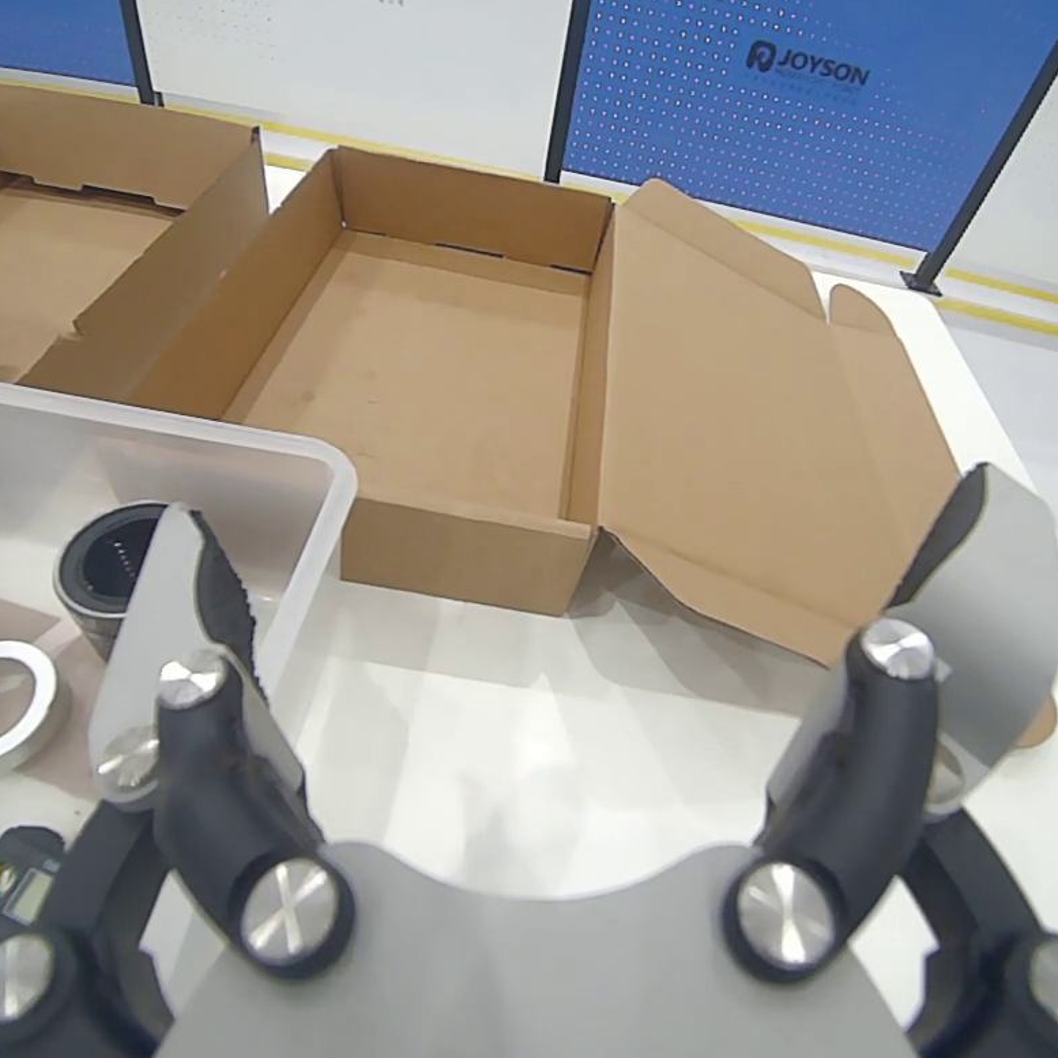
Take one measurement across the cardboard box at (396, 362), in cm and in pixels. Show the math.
Actual size: about 52.9 cm
Edge pixels: (90, 310), (951, 457)
Size in pixels = sqrt((951 - 90)^2 + (457 - 310)^2) = 873 px
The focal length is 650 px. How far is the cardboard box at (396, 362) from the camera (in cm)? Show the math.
Distance = focal length * actual size / size in pixels = 650 * 52.9 / 873 = 39.4 cm
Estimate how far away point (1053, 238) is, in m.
2.278
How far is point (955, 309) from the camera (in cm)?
228.9
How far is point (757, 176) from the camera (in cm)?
228.5
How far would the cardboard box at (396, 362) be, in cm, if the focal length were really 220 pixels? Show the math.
Distance = focal length * actual size / size in pixels = 220 * 52.9 / 873 = 13.3 cm
